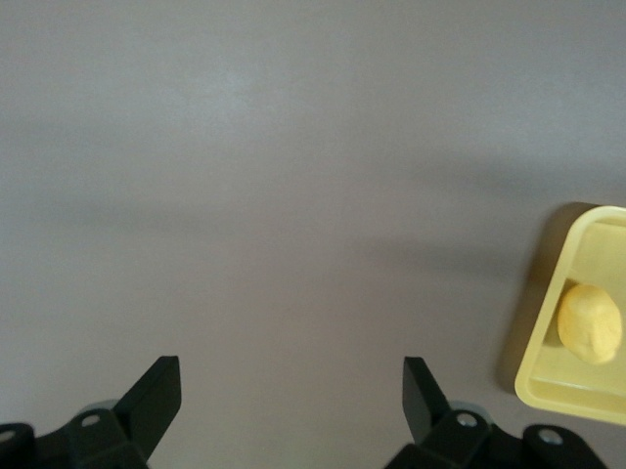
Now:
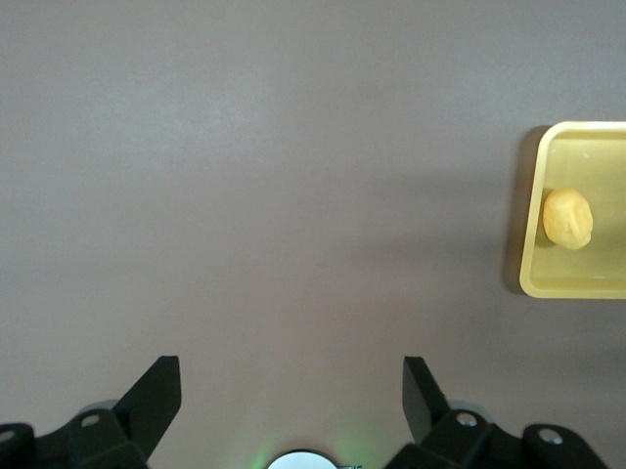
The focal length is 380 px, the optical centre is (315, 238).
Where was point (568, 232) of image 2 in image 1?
[587, 344]
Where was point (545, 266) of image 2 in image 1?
[551, 369]
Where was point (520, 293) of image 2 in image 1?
[513, 394]
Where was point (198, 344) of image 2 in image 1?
[132, 376]
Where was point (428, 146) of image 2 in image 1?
[429, 202]
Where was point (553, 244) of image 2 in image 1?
[565, 348]
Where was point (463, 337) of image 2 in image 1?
hidden
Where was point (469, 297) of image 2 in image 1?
[450, 387]
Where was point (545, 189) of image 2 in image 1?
[568, 279]
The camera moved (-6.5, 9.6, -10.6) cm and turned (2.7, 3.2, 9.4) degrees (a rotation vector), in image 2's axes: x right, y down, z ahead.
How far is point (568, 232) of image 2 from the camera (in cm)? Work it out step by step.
In image 1: (587, 344)
Lens distortion: small
With the camera's turn undone = (587, 344) rotated by (-2.7, -3.2, -9.4) degrees = (573, 316)
Parallax in y = 316 − 232 = 84 px
Pixels from centre = 316 − 238 = 78 px
Depth = (focal length × move down − pixels from centre × move ahead) ÷ parallax = (380 × 9.6 − 78 × (-10.6)) ÷ 84 = (3648 − (-826.8)) ÷ 84 = 4474.8 ÷ 84 = 53.3 cm
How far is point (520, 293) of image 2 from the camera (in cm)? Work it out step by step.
In image 1: (513, 394)
Lens distortion: small
With the camera's turn undone = (513, 394) rotated by (-2.7, -3.2, -9.4) degrees = (514, 378)
Parallax in y = 378 − 293 = 85 px
Pixels from centre = 378 − 238 = 140 px
Depth = (focal length × move down − pixels from centre × move ahead) ÷ parallax = (380 × 9.6 − 140 × (-10.6)) ÷ 85 = (3648 − (-1484)) ÷ 85 = 5132 ÷ 85 = 60.4 cm
